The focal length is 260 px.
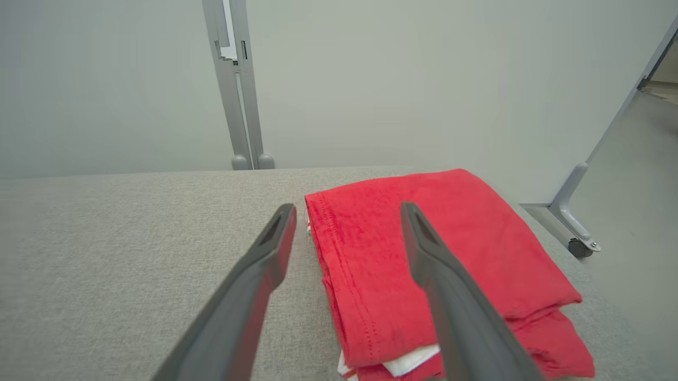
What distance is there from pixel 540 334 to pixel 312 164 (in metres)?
0.607

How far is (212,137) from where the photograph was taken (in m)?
0.641

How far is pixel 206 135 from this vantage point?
2.092 ft

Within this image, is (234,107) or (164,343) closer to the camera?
(164,343)

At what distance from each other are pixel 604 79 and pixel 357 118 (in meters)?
0.658

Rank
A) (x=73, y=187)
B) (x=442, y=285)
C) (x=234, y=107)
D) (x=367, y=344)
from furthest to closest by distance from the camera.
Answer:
(x=234, y=107) → (x=73, y=187) → (x=367, y=344) → (x=442, y=285)

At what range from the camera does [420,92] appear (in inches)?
25.19

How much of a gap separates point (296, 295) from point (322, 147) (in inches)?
20.04

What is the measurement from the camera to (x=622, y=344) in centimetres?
20.0

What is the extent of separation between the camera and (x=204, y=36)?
51.8 cm

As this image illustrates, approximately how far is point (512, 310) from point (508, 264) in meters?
0.039

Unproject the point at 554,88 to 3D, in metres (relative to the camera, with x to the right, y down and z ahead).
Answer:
(0.556, -0.259, 0.660)

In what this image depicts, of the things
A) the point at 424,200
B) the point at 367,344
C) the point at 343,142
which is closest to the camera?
the point at 367,344

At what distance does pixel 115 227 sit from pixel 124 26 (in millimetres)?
448

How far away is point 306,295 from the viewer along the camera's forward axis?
23.1 centimetres

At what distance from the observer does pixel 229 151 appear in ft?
2.199

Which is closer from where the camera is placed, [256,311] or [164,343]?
[256,311]

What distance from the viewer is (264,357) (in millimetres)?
189

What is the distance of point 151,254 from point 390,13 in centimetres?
58.9

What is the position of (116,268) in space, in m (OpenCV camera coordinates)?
(-0.204, 0.073, 0.235)

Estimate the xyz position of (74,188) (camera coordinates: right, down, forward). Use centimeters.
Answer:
(-35.0, 0.0, 33.5)

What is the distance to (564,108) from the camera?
2.289ft

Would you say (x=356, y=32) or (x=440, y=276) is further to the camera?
(x=356, y=32)
